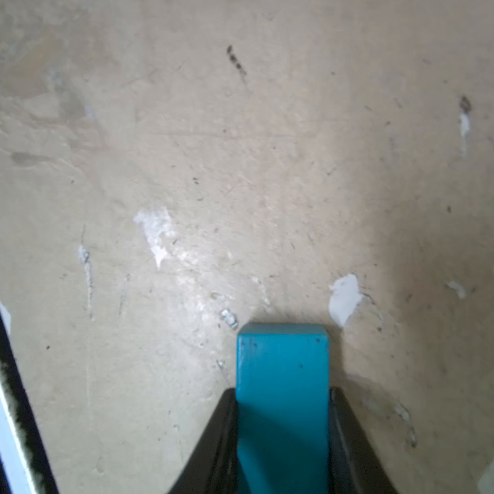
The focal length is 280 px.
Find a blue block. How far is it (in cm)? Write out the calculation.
Position in the image: (283, 352)
Opposite edges: (238, 408), (327, 409)
Apparent span = sqrt((327 - 238)**2 + (409 - 408)**2) = 89 px
Physical span ~ 2.7 cm
Distance = focal length * physical span / apparent span = 280 * 2.7 / 89 = 8.5 cm
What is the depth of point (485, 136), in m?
0.100
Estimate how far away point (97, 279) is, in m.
0.108
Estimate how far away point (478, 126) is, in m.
0.100
